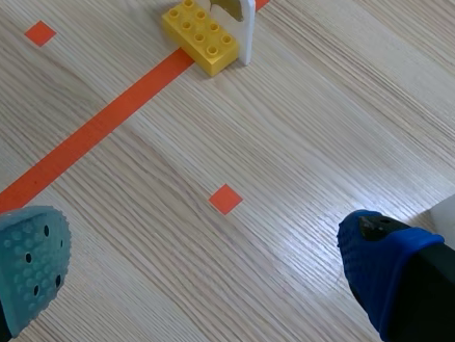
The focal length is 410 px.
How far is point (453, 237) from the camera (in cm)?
32.0
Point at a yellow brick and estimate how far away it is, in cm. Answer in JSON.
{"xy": [188, 24], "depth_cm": 34.6}
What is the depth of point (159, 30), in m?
0.367
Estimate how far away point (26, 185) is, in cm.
31.2
